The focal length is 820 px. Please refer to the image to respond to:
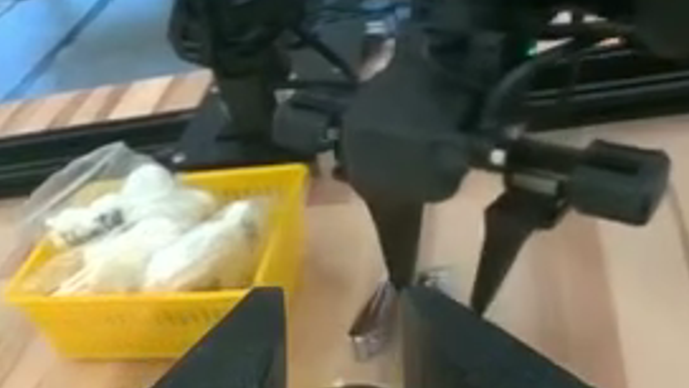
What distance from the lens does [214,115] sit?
2.072 ft

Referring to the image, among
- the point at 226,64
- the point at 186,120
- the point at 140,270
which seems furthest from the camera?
the point at 186,120

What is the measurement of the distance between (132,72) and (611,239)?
2766 mm

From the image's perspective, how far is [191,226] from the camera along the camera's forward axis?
17.57 inches

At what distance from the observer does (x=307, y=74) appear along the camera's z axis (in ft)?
2.07

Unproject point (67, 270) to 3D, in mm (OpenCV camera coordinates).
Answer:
(-158, 43, 455)

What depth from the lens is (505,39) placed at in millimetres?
341

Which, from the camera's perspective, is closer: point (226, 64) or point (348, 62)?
point (226, 64)

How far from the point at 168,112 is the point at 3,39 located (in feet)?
11.41

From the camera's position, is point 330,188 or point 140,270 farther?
point 330,188

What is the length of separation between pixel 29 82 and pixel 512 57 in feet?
10.40

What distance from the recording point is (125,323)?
0.43 m

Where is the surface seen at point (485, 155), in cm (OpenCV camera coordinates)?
(5.5, -1.5, 33.3)

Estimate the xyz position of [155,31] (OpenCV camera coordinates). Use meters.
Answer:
(-0.780, -0.667, 3.313)

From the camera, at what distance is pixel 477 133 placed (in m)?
0.33

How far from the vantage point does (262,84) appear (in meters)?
0.56

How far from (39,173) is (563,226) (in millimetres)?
407

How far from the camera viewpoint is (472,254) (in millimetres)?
467

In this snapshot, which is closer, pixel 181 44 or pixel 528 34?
pixel 528 34

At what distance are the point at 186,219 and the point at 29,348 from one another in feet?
0.43

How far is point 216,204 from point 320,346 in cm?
10.5

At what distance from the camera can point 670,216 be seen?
0.46 metres

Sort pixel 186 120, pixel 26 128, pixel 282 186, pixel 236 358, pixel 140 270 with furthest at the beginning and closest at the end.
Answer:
1. pixel 26 128
2. pixel 186 120
3. pixel 282 186
4. pixel 140 270
5. pixel 236 358
